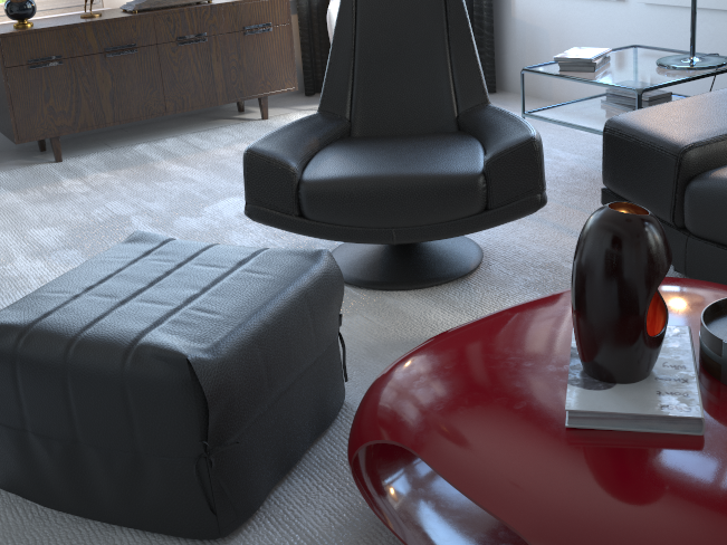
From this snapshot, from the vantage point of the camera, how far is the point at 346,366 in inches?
94.8

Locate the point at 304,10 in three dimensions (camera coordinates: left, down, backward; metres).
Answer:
(0.32, -1.39, -5.19)

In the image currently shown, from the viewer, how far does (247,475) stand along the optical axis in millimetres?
1843

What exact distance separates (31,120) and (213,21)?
953 mm

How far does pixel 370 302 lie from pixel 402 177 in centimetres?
37

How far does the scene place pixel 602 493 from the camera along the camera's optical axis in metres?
1.39

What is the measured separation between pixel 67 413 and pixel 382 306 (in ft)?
3.55

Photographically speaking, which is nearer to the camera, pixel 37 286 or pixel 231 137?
pixel 37 286

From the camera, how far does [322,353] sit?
2.09m

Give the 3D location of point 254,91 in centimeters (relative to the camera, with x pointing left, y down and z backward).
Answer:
(54, -89, -479)

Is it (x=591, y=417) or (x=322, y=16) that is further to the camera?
(x=322, y=16)

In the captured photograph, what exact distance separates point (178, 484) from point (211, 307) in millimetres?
325

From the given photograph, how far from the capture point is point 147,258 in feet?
7.03

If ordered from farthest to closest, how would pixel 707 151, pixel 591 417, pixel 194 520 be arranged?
pixel 707 151, pixel 194 520, pixel 591 417

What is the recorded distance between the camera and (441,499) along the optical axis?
1.85 m

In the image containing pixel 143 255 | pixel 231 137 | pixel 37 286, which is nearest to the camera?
pixel 143 255

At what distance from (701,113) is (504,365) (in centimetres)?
138

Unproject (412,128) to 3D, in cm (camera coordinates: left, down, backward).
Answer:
(-16, -45, -311)

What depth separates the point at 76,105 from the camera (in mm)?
4364

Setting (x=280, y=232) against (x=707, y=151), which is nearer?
(x=707, y=151)

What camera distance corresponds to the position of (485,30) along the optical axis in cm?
496

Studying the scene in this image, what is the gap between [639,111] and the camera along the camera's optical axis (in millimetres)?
2773

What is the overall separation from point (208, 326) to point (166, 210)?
191 cm
